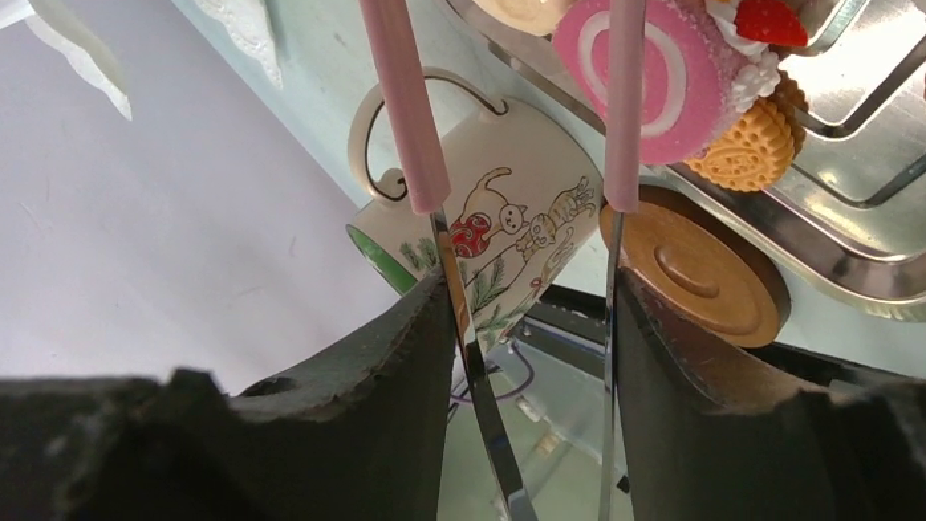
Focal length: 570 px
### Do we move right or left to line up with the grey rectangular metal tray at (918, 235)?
right

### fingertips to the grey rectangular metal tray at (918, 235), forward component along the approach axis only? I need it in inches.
about 1.2in

